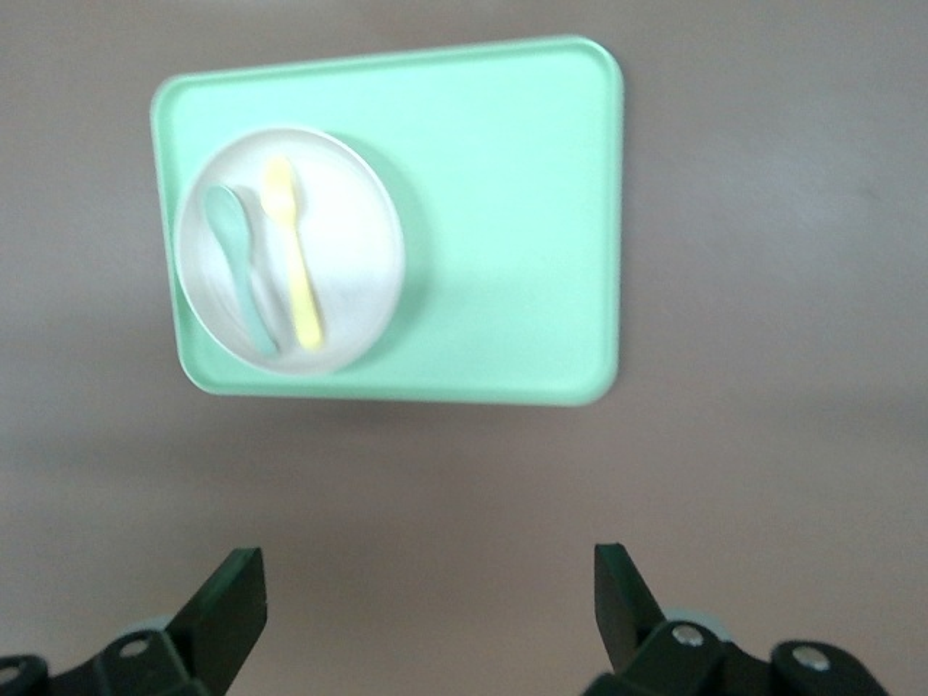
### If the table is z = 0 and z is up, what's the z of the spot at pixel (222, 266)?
1.8 centimeters

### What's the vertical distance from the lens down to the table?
43.2 centimeters

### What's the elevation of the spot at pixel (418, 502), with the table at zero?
0.0 centimeters

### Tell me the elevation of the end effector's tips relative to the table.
28.7 centimeters

